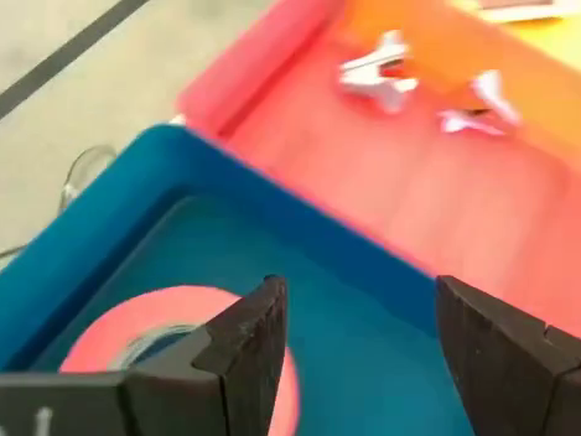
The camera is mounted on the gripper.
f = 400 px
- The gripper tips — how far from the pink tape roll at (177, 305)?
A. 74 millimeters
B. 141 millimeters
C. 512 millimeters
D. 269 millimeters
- B
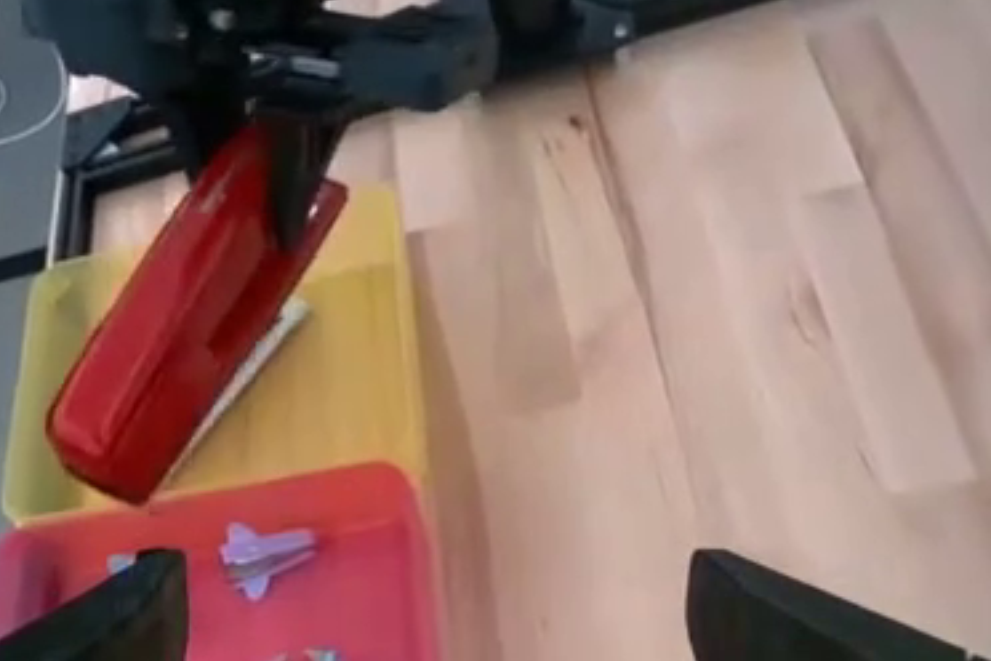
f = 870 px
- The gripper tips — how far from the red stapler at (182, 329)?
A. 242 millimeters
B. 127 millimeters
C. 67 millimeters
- A
